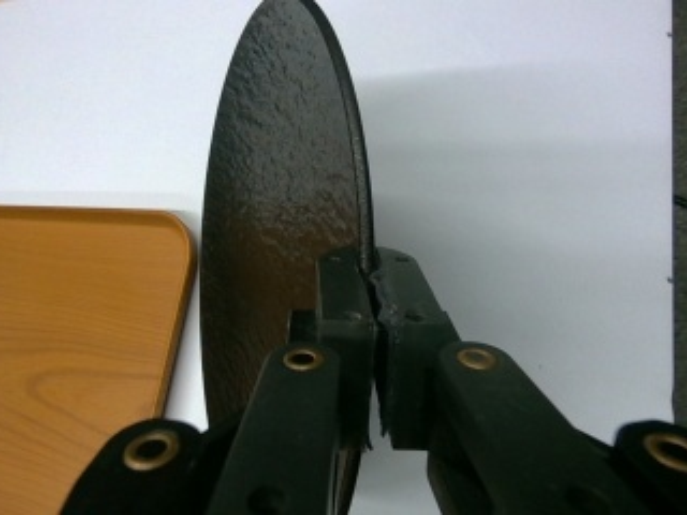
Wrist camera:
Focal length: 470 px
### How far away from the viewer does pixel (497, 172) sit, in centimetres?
Roughly 24.7 centimetres.

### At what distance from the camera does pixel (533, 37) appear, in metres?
Roughly 0.262 metres.

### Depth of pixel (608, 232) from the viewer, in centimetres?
Roughly 22.3 centimetres.

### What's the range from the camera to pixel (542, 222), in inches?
Roughly 9.2 inches.

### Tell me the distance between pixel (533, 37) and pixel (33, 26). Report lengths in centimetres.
Roughly 45.1 centimetres.

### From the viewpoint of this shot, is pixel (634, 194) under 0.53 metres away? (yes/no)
Yes.

